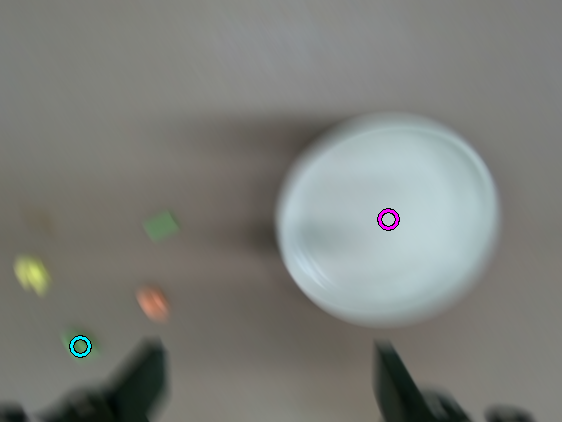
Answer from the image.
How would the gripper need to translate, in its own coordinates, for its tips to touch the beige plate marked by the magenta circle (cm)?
10.0 centimetres to the right, then 4.2 centimetres up, then 18.9 centimetres forward

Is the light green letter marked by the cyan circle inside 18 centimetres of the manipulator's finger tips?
no

